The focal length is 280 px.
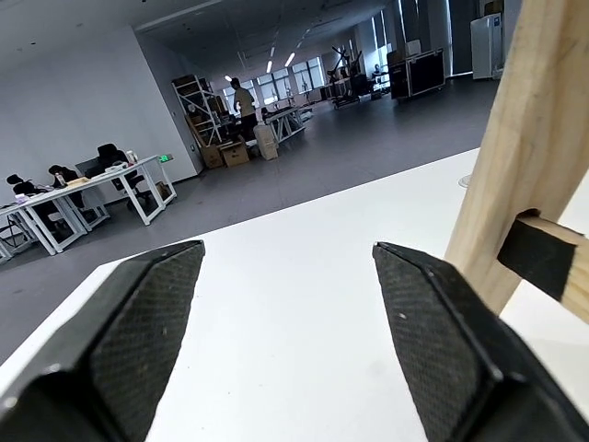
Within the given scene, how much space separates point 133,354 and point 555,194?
14.9 centimetres

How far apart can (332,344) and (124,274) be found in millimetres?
199

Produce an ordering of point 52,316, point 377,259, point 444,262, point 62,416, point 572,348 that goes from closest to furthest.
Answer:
point 62,416, point 444,262, point 377,259, point 572,348, point 52,316

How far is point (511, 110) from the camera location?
9.4 centimetres

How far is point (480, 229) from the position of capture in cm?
10.9

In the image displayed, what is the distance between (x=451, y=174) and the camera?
1.490 feet

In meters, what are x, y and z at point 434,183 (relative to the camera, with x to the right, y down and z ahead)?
(0.224, -0.082, 0.444)

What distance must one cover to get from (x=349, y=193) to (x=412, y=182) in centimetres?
10.7

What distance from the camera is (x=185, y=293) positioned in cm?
8.8

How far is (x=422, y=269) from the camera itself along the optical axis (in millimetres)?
68

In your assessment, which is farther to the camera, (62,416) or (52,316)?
(52,316)

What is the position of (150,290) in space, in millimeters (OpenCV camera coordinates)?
(-35, 13, 67)

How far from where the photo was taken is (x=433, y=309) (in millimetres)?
61

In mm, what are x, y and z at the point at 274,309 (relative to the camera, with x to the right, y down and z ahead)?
(-20, 78, 291)

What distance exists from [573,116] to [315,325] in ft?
0.718

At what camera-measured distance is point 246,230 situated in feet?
1.621

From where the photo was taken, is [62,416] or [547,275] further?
[547,275]

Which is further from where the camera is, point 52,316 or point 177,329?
point 52,316

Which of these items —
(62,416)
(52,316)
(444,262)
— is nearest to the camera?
(62,416)

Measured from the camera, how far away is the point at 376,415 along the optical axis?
176mm

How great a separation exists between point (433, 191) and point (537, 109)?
1.170 feet

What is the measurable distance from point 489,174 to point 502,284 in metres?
0.052

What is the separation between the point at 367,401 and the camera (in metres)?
0.186
